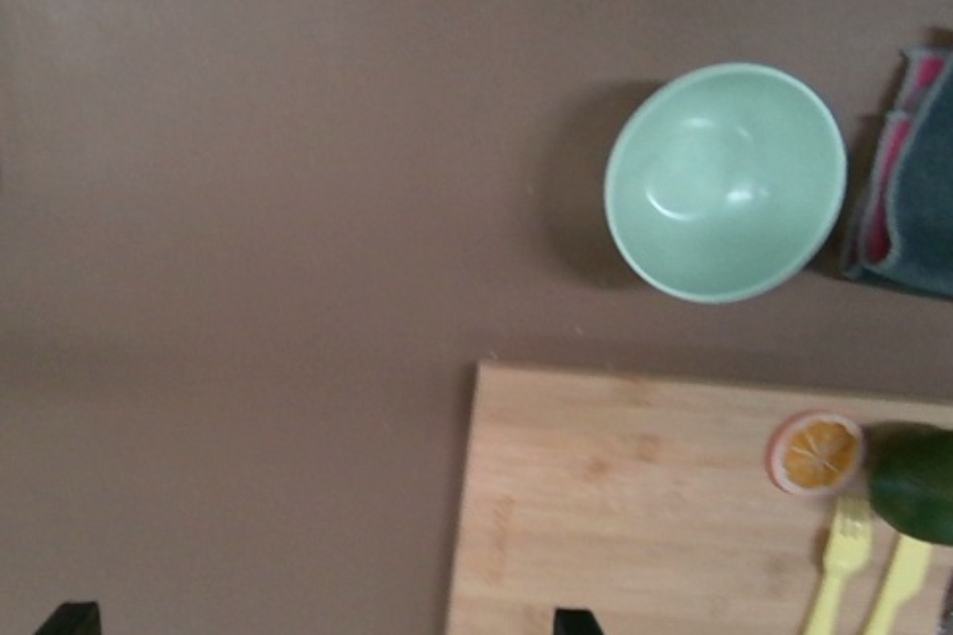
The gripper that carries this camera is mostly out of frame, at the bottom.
gripper advance to level with the green fruit seen at (950, 487) (cm)	24.7
the orange slice seen at (817, 452) side relative to gripper (left/right)	right
side shift to align with the green fruit seen at (950, 487) (cm)	32.5 to the right
